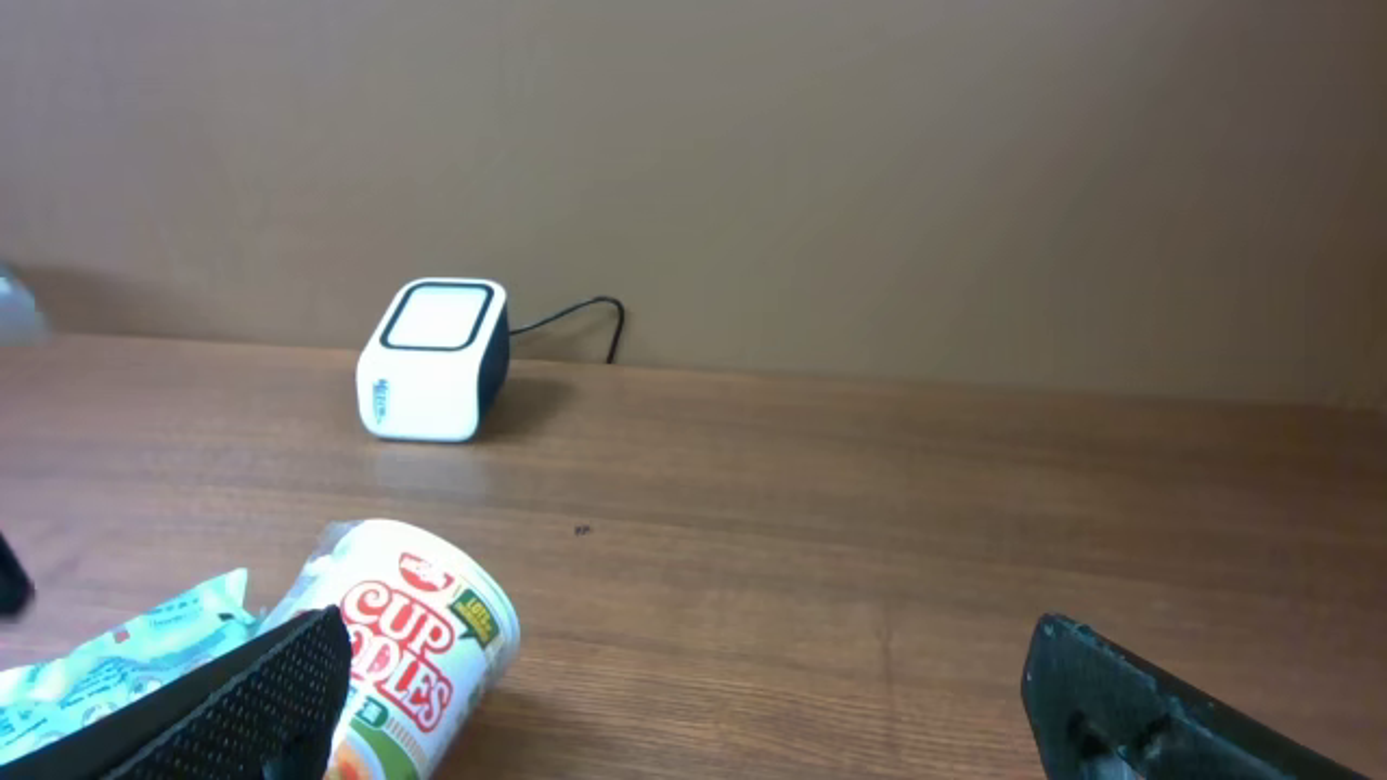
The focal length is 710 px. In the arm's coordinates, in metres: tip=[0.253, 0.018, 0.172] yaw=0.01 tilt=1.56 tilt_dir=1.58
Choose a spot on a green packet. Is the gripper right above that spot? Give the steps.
Green packet: pixel (66, 692)
Spot straight below the gripper: below the image
Error right in the image ≈ -0.247 m
Error up in the image ≈ 0.126 m
Image right, in the arm's axes = (cos(yaw), sin(yaw)) = (cos(0.01), sin(0.01)) = (1.000, 0.010)
Image up, in the arm's axes = (-sin(yaw), cos(yaw)) = (-0.010, 1.000)
Move = error right × image right + error up × image up = -0.247 × (1.000, 0.010) + 0.126 × (-0.010, 1.000) = (-0.248, 0.124) m
Goal = tip + move = (0.253, 0.018) + (-0.248, 0.124) = (0.005, 0.142) m
Length of the move = √((-0.248)² + 0.124²) = 0.277 m
Lined up (within 0.02 m)? 0.277 ≥ 0.02, so no
